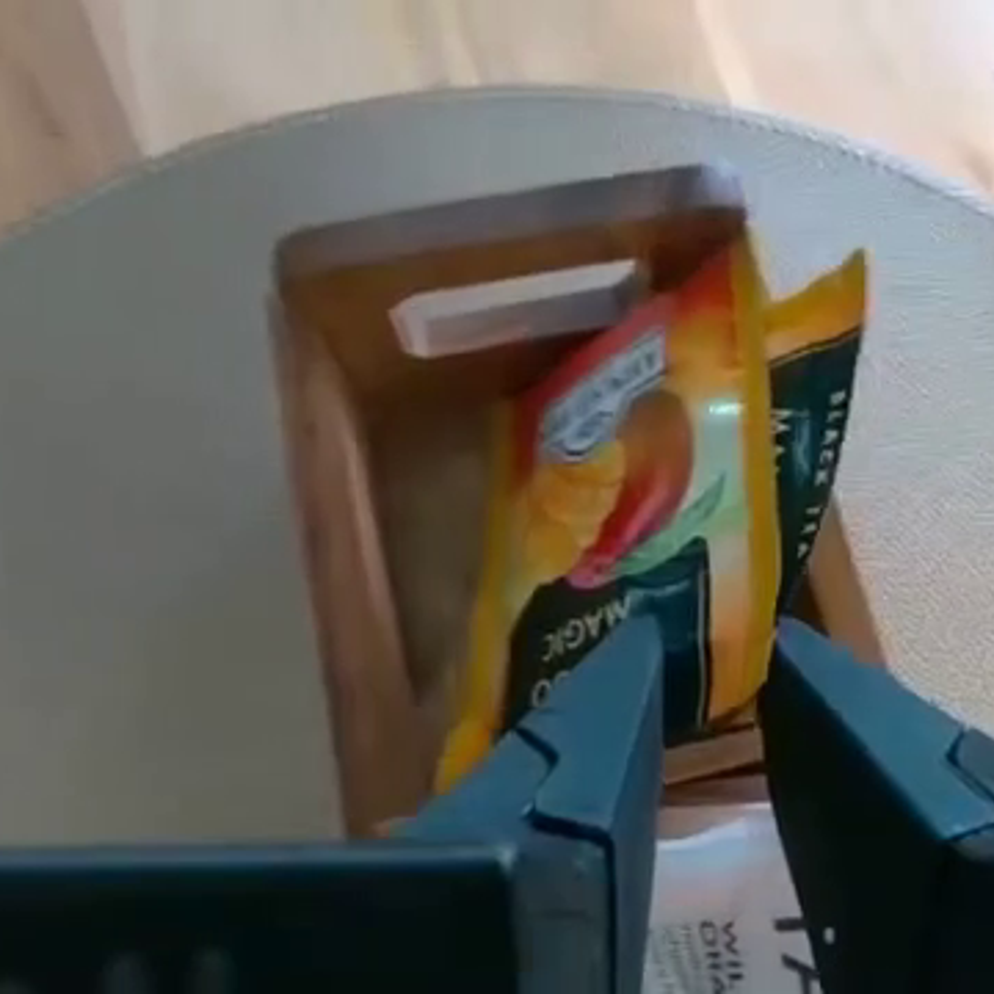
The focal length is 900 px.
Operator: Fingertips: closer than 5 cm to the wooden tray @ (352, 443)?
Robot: No
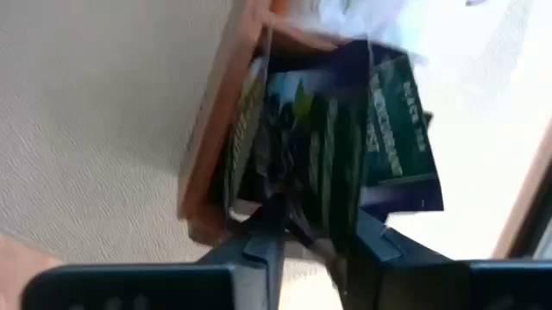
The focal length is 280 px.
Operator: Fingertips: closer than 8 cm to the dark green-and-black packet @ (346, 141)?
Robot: Yes
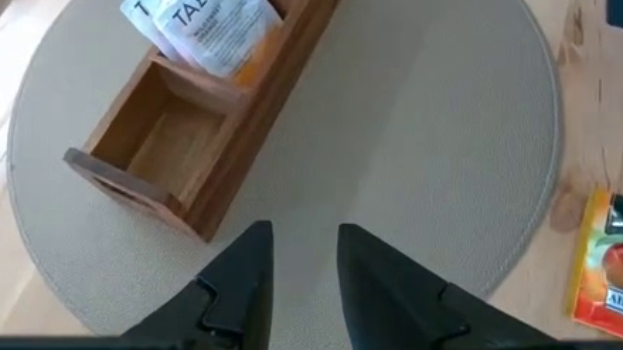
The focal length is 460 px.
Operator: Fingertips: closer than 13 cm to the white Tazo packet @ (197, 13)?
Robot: No
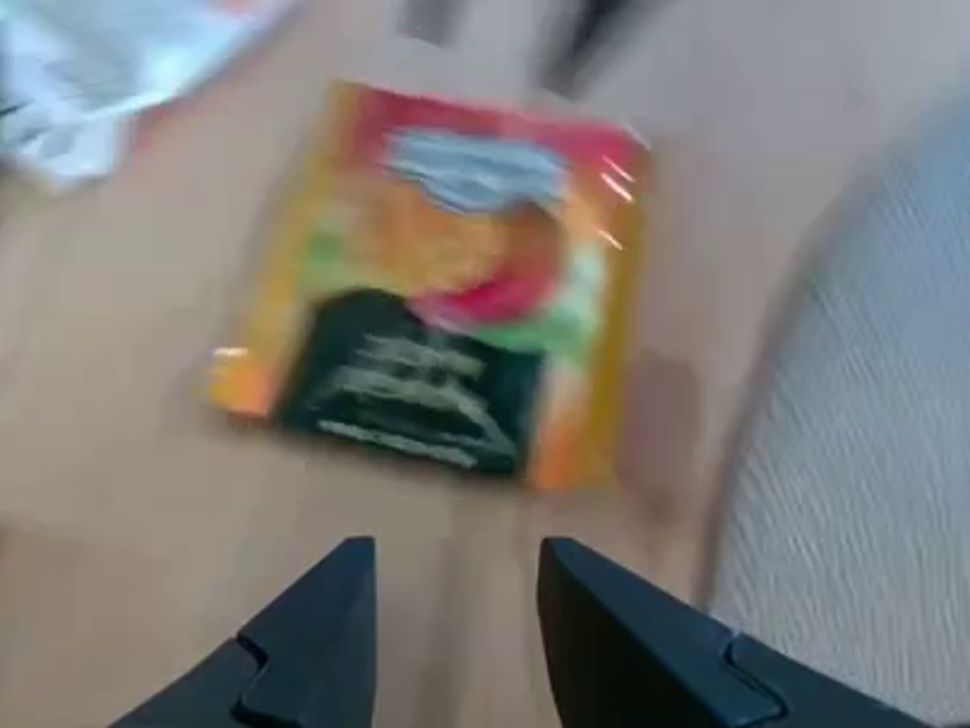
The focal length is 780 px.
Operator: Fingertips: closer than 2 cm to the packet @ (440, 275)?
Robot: No
